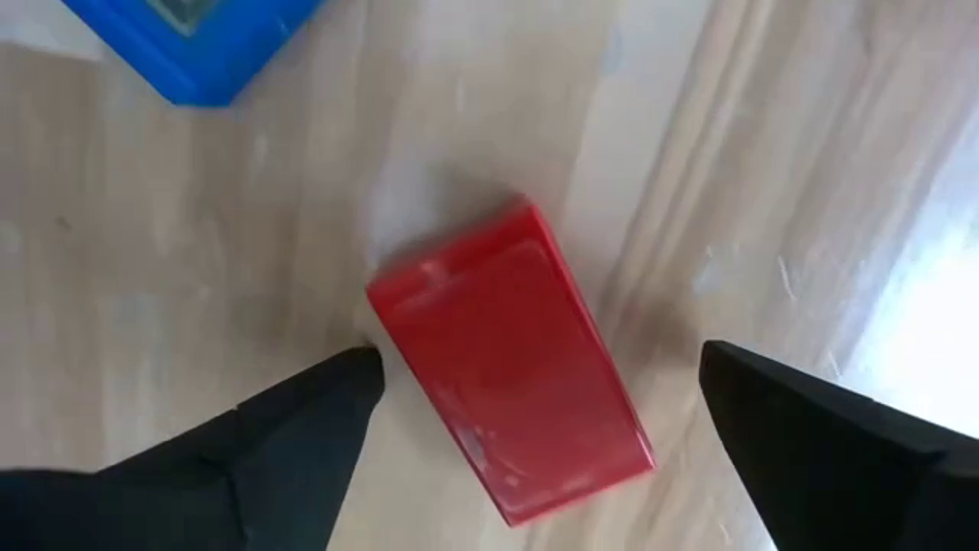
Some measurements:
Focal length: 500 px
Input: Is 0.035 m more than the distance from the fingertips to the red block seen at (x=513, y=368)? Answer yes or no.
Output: Yes
